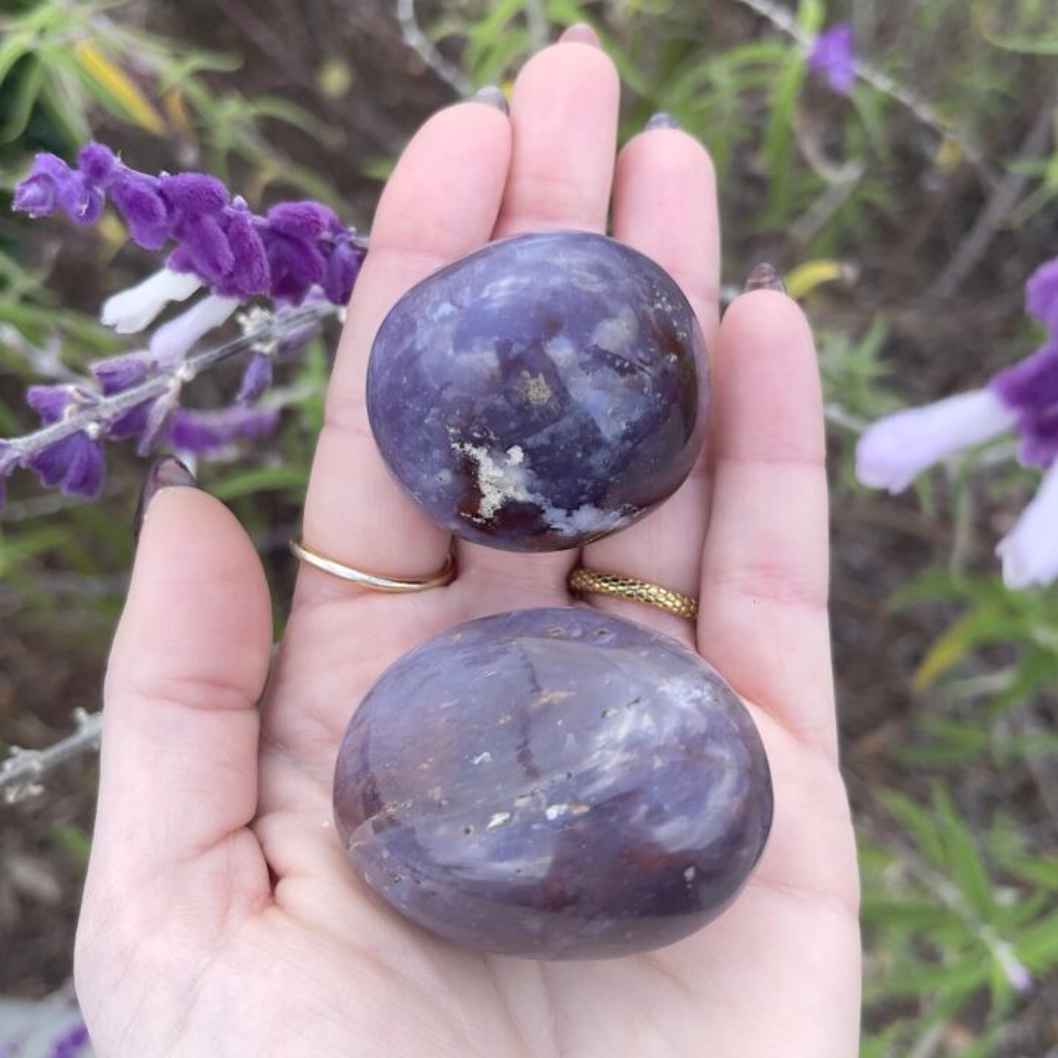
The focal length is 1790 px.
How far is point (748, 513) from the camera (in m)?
0.26
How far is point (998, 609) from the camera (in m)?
0.31
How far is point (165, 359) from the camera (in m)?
0.24
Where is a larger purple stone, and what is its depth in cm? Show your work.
Position in the image: (553, 788)
Endpoints: (335, 776), (770, 800)
Apparent size = sqrt((770 - 335)**2 + (800 - 776)**2) = 436 px
True size ~ 5.4 cm
Distance = focal length * true size / apparent size = 1790 * 5.4 / 436 = 22.2 cm
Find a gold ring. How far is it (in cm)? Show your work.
Position in the image: (375, 578)
Endpoints: (294, 556), (450, 582)
Apparent size = sqrt((450 - 294)**2 + (582 - 556)**2) = 158 px
True size ~ 2.3 cm
Distance = focal length * true size / apparent size = 1790 * 2.3 / 158 = 26.1 cm
